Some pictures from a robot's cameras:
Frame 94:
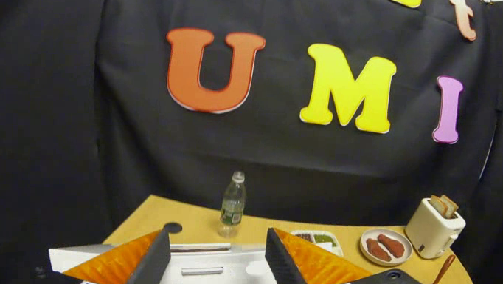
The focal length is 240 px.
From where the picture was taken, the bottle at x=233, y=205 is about 55.0 centimetres away.
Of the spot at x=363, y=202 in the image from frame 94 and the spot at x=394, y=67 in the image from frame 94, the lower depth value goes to the spot at x=394, y=67 in the image from frame 94.
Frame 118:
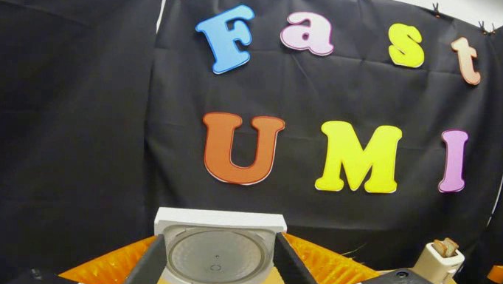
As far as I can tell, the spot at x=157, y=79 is 89.1 centimetres from the camera.
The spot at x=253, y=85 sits 87.2 centimetres from the camera.
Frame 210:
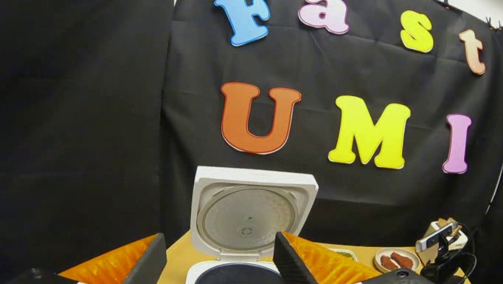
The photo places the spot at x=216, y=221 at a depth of 41.5 centimetres.
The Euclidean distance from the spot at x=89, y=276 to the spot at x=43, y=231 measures 74.5 centimetres.
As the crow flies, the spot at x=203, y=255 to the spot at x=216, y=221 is 30.6 centimetres.
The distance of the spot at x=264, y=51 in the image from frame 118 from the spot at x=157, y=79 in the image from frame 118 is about 45.7 centimetres.
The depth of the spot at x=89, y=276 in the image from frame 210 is 7.4 centimetres.
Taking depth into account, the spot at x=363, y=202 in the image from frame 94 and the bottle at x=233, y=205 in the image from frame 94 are 52.7 centimetres apart.
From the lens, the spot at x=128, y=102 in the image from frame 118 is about 78.6 centimetres away.
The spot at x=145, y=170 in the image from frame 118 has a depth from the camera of 87.6 centimetres.
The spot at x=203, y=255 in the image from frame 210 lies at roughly 61.8 centimetres from the camera.
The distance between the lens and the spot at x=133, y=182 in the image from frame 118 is 82.2 centimetres.
